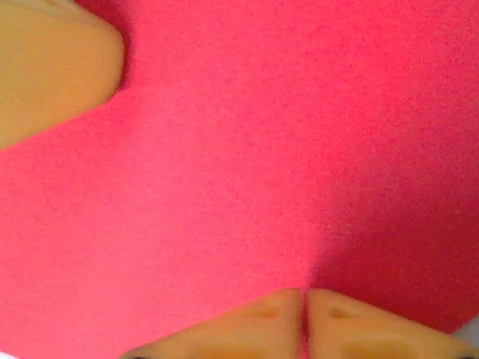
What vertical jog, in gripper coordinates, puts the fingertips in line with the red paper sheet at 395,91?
up 0.046 m

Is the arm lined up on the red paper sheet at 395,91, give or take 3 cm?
no

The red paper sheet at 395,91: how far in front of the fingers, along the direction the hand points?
0.006 m

